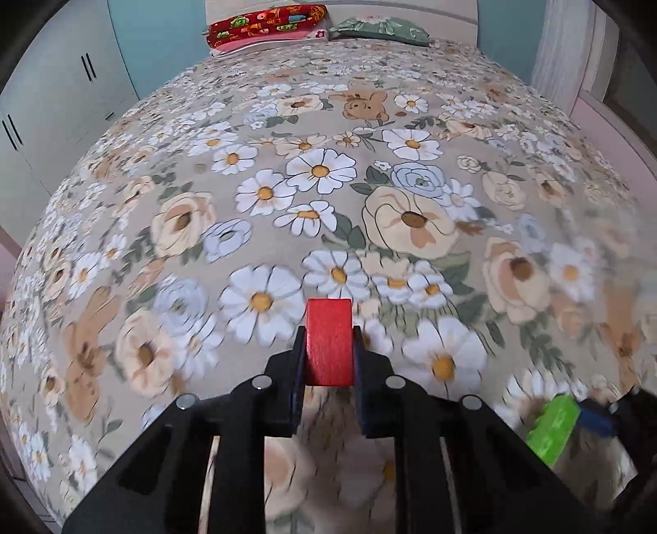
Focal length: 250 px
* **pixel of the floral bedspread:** (328, 197)
